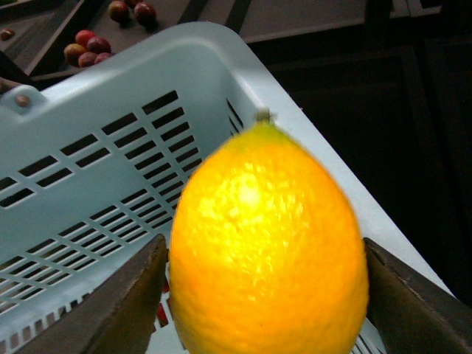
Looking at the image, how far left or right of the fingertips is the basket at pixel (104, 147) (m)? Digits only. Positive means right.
-0.11
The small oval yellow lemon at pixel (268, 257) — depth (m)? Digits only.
0.07
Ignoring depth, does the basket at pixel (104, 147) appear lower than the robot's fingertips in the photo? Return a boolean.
False
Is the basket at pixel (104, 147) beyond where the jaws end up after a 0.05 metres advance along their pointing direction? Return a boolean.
True
